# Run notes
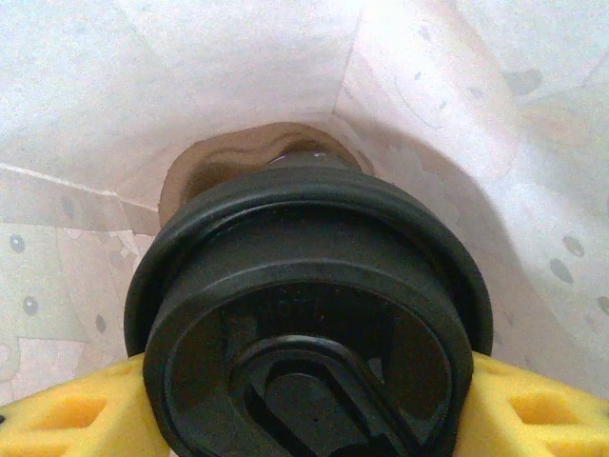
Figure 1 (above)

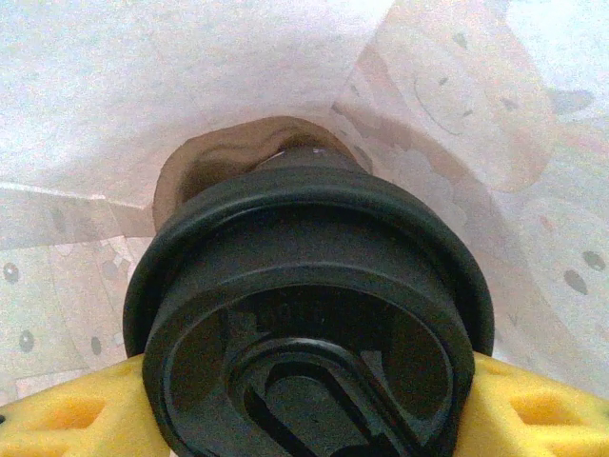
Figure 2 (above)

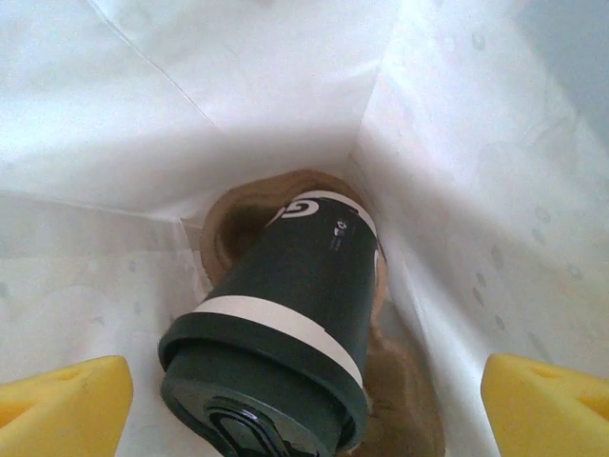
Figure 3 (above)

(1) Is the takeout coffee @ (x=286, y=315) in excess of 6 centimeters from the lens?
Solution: yes
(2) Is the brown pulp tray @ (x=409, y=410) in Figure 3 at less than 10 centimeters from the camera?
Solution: no
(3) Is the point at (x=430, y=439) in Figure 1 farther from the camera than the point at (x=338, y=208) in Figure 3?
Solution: no
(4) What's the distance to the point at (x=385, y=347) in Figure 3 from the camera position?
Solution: 23.3 centimeters
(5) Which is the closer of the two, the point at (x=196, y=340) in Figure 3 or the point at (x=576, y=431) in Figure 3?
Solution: the point at (x=576, y=431) in Figure 3
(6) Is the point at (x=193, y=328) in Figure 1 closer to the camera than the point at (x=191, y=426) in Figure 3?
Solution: yes
